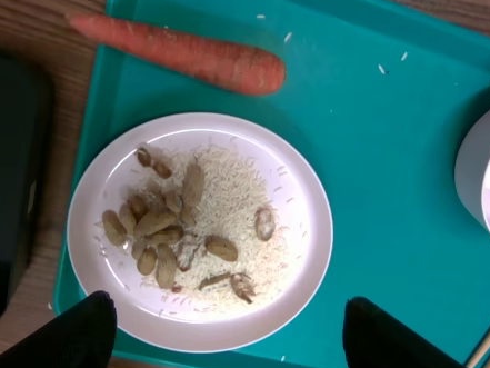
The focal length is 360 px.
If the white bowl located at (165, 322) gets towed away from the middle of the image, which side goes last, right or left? right
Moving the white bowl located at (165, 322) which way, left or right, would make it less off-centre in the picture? right
